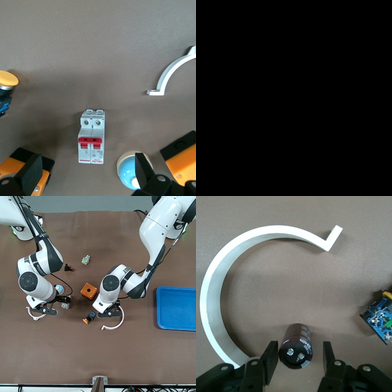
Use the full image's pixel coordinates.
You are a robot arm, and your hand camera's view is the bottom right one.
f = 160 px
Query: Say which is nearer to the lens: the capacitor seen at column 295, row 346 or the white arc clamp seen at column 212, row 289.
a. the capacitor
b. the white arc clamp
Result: a
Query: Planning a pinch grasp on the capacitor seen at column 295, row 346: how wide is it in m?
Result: 0.027 m
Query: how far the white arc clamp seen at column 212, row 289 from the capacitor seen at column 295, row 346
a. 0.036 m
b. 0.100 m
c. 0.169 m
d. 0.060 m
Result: b
